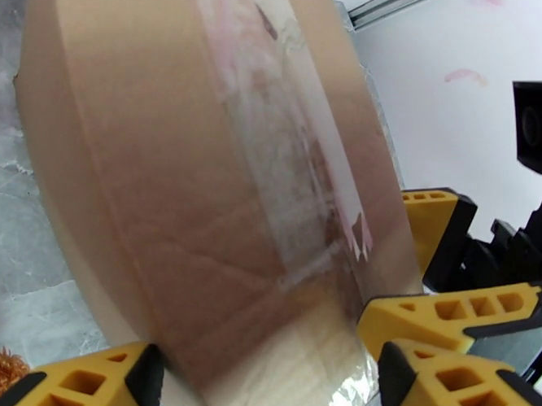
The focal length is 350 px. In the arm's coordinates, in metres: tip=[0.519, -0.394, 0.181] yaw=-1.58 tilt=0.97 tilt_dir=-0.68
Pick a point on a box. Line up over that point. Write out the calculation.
Box: pixel (201, 164)
Spot straight below the gripper: (270, 355)
Error right in the picture ≈ -0.025 m
Error up in the picture ≈ 0.053 m
Picture right, in the arm's axes = (cos(yaw), sin(yaw)) = (cos(-1.58), sin(-1.58)) = (-0.009, -1.000)
Picture up, in the arm's axes = (-sin(yaw), cos(yaw)) = (1.000, -0.009)
Move = error right × picture right + error up × picture up = -0.025 × (-0.009, -1.000) + 0.053 × (1.000, -0.009) = (0.053, 0.025) m
Goal = tip + move = (0.519, -0.394) + (0.053, 0.025) = (0.572, -0.369) m
Length of the move = √(0.053² + 0.025²) = 0.059 m
Lined up to begin with (within 0.02 m)? 0.059 ≥ 0.02, so no
